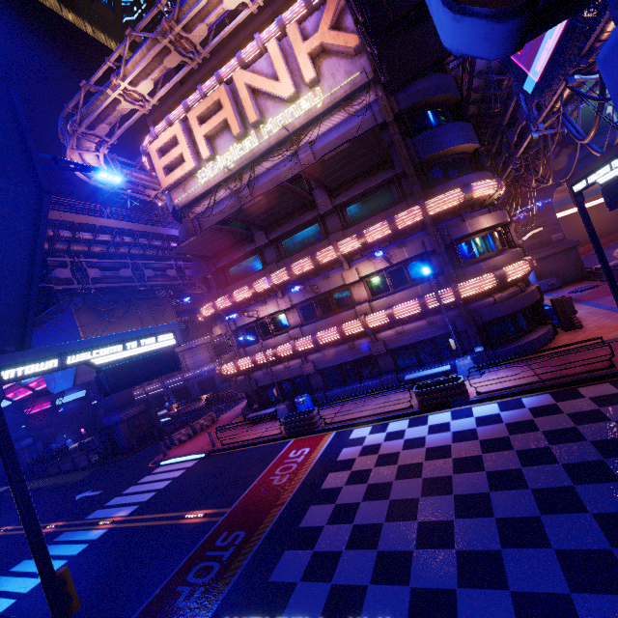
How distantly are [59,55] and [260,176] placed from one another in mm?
70713

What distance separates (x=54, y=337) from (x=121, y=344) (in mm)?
24471

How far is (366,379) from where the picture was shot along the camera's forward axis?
20016 mm

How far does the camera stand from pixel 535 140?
1802cm

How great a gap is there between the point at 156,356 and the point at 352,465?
8.22m

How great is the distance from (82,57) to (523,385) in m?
92.0

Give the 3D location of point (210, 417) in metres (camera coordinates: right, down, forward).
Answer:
(-8.80, 9.66, 27.47)

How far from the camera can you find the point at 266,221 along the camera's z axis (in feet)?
65.5

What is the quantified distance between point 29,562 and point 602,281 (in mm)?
42720

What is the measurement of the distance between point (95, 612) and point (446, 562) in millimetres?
10084

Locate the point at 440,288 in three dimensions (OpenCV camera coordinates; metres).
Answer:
(7.32, -1.15, 17.16)

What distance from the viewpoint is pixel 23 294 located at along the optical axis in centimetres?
786

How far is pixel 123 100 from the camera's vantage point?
67.8 ft

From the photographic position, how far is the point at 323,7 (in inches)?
667

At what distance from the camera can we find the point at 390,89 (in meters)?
16.4

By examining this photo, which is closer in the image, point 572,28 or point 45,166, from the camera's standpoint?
point 45,166

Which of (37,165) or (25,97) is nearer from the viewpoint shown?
(37,165)

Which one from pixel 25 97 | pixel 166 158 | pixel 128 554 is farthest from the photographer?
pixel 25 97

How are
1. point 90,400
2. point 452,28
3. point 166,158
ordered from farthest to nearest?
point 90,400
point 166,158
point 452,28

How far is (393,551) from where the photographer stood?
7.32m

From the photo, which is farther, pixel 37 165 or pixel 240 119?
pixel 240 119

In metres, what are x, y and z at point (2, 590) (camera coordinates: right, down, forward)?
(-12.14, 11.14, 12.23)

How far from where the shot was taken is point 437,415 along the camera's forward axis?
44.2 feet
